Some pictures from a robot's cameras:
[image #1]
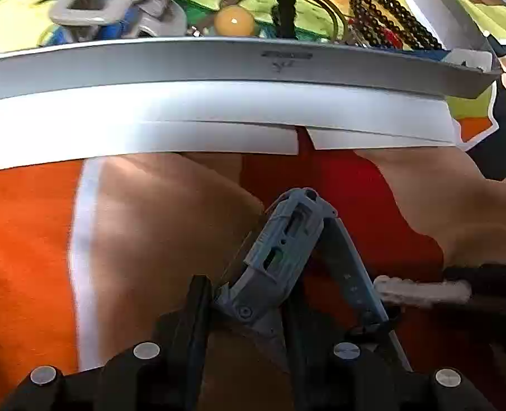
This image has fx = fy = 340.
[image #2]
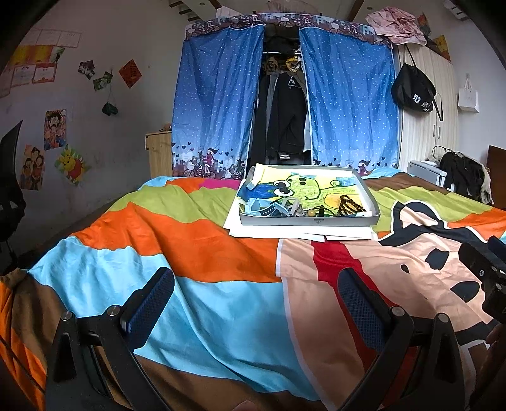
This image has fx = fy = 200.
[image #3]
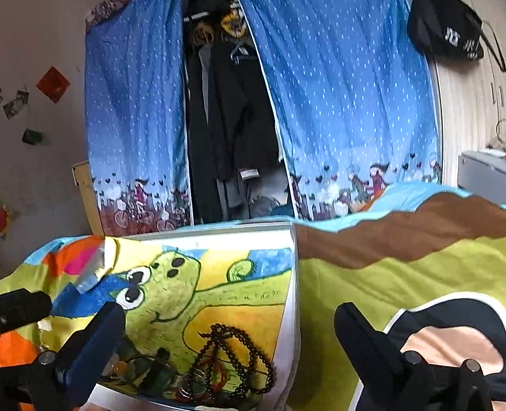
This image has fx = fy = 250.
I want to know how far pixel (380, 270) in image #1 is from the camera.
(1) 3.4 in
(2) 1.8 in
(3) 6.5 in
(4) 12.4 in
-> 3
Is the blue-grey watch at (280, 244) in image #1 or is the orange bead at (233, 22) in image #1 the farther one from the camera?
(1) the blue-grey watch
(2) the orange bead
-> 2
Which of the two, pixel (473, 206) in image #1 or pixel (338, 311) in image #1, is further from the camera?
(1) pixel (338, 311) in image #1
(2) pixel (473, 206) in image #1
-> 2
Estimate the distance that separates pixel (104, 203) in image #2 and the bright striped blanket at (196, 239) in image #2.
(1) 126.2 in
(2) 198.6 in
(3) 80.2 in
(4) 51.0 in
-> 3
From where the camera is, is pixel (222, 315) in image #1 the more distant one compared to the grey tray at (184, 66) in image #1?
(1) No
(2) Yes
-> 1
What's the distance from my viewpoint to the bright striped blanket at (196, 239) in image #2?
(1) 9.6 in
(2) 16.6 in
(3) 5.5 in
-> 2
